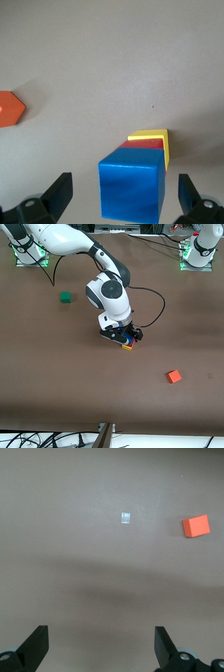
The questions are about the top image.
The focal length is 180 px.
Question: can u tell if the yellow cube near [150, 135] is left or right of gripper
Tell me briefly.
Answer: Right, no doubt.

Question: State the distance between the gripper fingertips and the blue block near [132, 189]. Tell me briefly.
Answer: It's 1.7 cm.

Question: How far are the tips of the gripper jaws from the red block near [143, 144]? Tell me briefly.
Answer: It's 5.9 cm.

